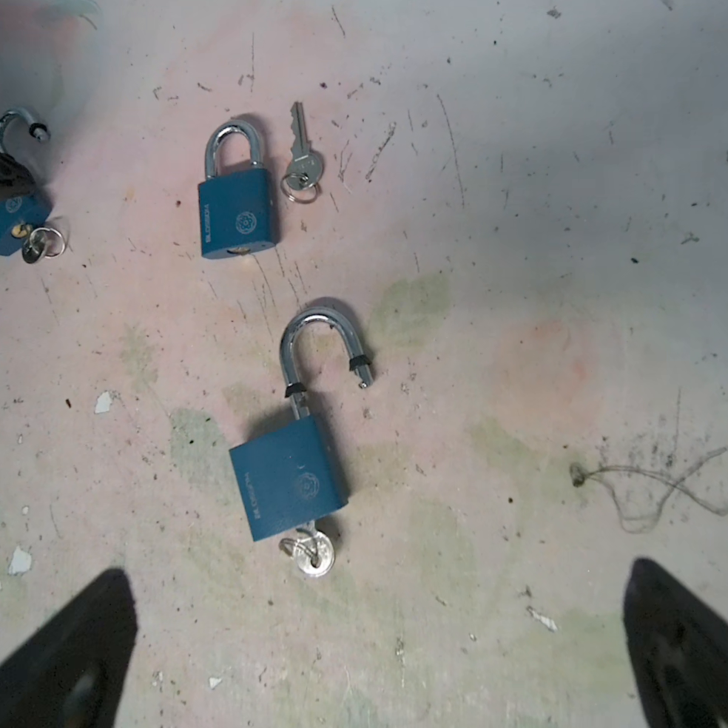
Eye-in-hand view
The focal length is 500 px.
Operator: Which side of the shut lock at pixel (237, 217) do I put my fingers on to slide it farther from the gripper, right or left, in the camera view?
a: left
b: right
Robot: b
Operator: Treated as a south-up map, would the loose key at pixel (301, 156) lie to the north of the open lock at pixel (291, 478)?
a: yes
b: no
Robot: b
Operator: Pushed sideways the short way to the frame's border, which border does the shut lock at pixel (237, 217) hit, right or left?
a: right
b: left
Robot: b
